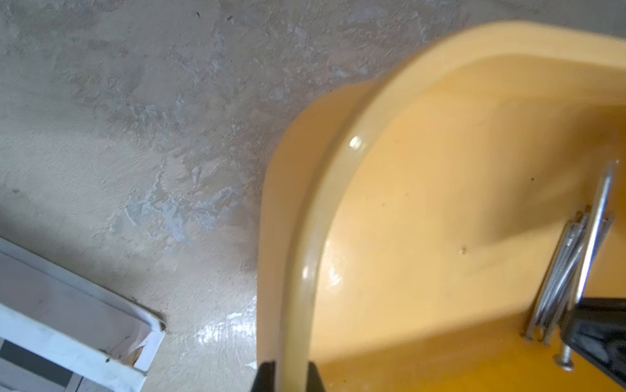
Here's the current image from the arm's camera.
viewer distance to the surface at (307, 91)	18 cm
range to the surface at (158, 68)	17 cm
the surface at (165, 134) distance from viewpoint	17 cm
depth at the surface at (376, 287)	16 cm
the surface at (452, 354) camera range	19 cm
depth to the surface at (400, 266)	17 cm
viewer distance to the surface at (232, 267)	19 cm
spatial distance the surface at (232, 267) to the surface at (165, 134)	8 cm
